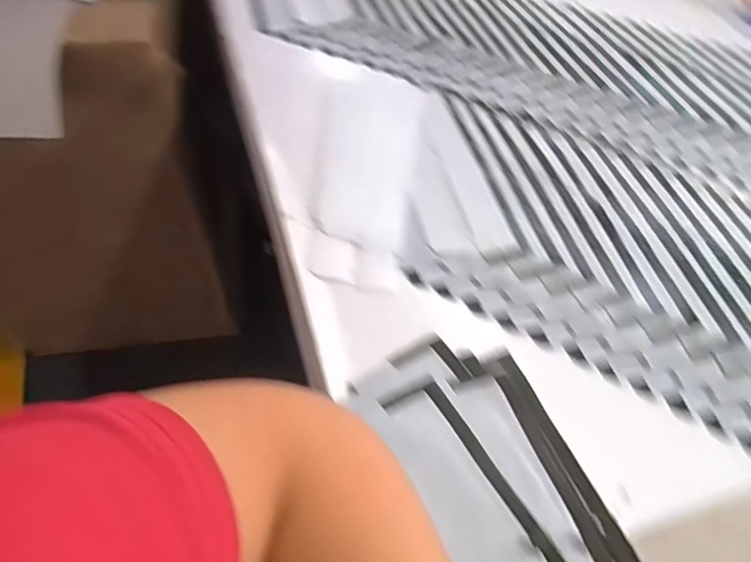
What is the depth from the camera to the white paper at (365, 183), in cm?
49.6
